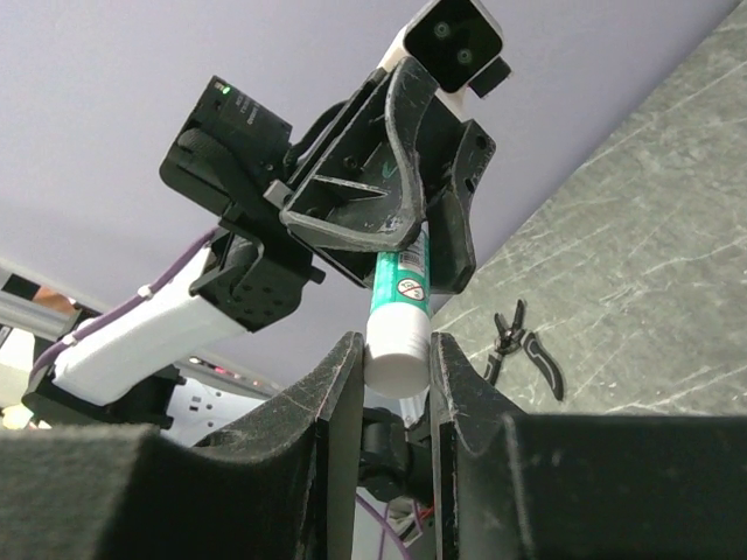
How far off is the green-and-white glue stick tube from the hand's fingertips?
0.5 cm.
